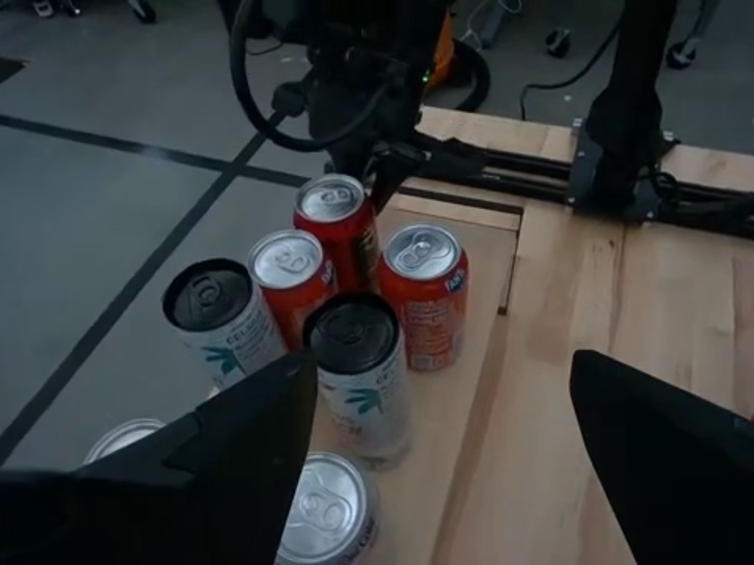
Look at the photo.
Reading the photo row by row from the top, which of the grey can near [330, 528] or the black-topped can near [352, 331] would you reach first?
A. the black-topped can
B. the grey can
A

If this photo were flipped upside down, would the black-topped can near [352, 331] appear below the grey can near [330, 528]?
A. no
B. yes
B

